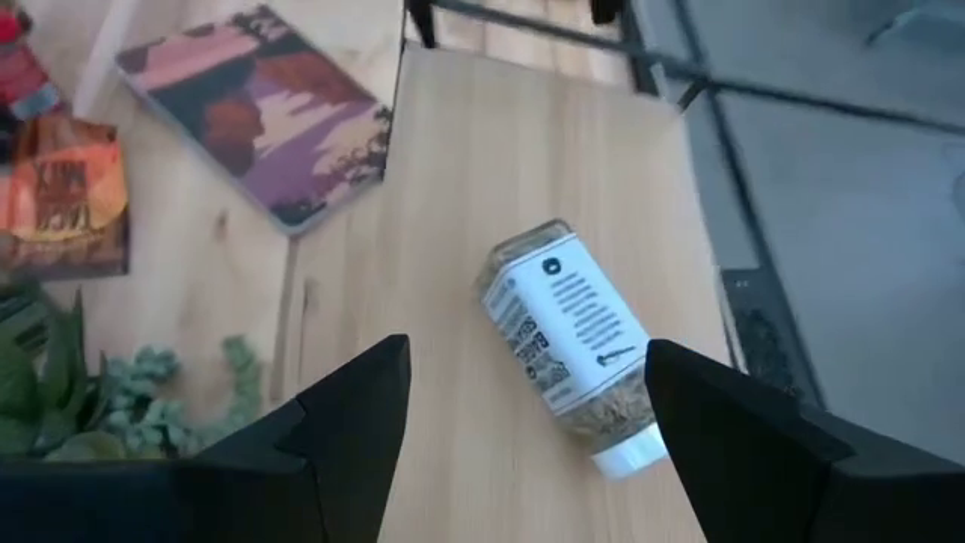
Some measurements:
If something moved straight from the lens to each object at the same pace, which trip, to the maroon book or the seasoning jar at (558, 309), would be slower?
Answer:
the maroon book
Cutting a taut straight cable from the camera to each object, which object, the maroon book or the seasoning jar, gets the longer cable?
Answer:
the maroon book
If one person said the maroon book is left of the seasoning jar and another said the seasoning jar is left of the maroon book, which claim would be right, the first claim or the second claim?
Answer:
the first claim
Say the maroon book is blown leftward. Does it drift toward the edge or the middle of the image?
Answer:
the edge
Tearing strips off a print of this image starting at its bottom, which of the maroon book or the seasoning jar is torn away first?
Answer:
the seasoning jar
